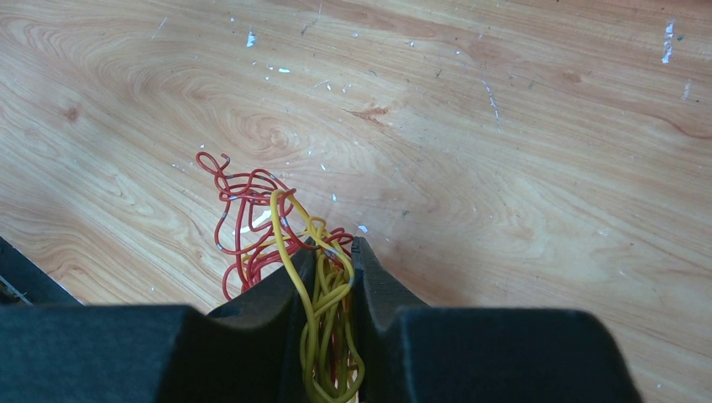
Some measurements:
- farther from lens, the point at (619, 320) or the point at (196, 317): the point at (619, 320)
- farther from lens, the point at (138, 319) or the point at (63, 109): the point at (63, 109)
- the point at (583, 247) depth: 0.175 metres
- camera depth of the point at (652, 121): 0.179 metres
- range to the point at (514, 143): 0.196 metres
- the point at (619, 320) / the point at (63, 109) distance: 0.421 metres
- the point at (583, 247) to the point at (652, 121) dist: 0.073 metres
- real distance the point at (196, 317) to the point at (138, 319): 0.005 metres
